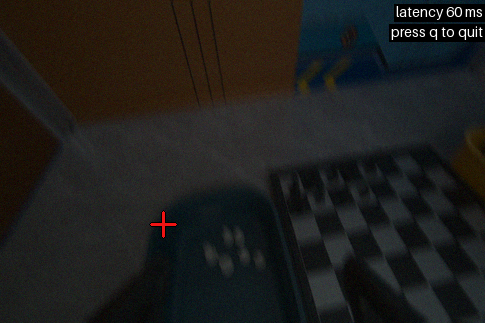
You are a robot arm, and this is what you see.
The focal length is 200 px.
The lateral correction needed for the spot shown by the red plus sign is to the left.
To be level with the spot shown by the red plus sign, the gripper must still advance 0.14 m.
